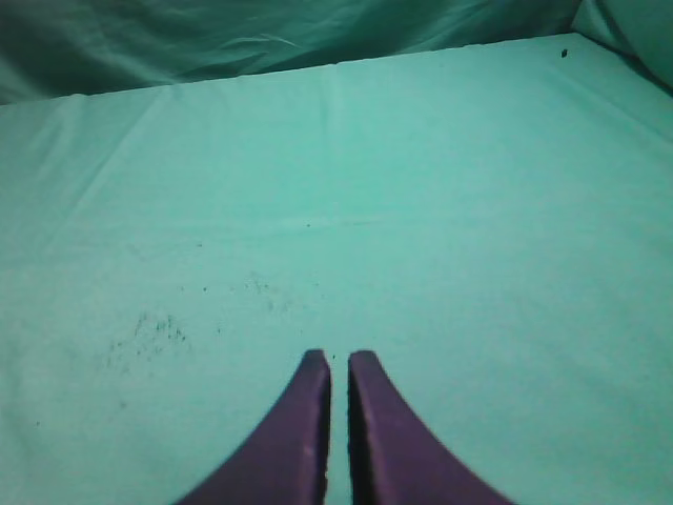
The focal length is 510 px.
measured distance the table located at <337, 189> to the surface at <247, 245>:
9.3 cm
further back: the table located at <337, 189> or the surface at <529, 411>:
the table located at <337, 189>
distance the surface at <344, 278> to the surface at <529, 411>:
14.2 cm
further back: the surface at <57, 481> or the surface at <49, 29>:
the surface at <49, 29>
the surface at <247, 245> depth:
39.3 cm
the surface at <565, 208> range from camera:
37.1 cm
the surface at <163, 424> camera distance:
27.8 cm
